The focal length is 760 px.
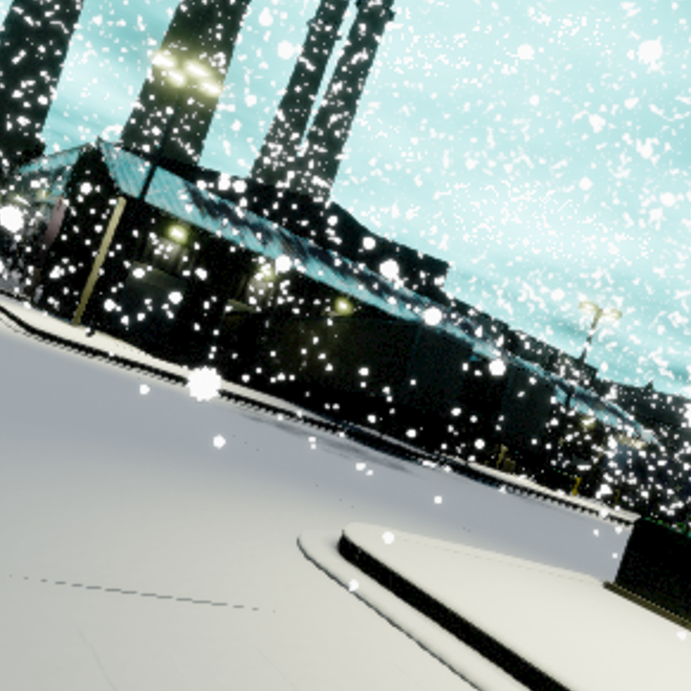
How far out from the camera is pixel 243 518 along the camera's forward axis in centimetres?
783

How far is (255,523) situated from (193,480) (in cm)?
147

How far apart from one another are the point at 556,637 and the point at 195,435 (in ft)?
26.5

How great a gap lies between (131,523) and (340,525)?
3.66 m

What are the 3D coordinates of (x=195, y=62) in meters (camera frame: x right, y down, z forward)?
(-4.85, -9.26, 25.63)

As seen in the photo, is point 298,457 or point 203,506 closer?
point 203,506

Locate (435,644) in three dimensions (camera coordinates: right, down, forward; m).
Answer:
(0.68, 2.20, 5.48)

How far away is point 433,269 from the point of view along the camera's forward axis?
150ft

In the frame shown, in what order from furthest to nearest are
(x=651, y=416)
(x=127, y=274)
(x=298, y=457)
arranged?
(x=651, y=416) → (x=127, y=274) → (x=298, y=457)

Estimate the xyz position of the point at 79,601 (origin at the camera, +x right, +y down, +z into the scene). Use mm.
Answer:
(-1462, 1428, 4240)

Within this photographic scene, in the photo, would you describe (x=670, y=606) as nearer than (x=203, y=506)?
No

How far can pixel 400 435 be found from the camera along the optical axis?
45.5m

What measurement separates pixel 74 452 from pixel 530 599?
16.4 feet

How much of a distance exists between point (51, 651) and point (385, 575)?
12.1 feet

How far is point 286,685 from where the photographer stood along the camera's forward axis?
4.06m

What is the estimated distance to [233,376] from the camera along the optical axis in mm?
35473

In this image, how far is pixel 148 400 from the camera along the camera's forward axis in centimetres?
1596

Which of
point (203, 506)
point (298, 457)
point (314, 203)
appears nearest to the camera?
point (203, 506)

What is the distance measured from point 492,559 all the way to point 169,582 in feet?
16.8

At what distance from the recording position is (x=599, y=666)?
18.8 feet

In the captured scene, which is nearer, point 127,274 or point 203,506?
point 203,506

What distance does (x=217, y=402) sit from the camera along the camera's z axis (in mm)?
21715

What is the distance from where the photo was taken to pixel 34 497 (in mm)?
5975
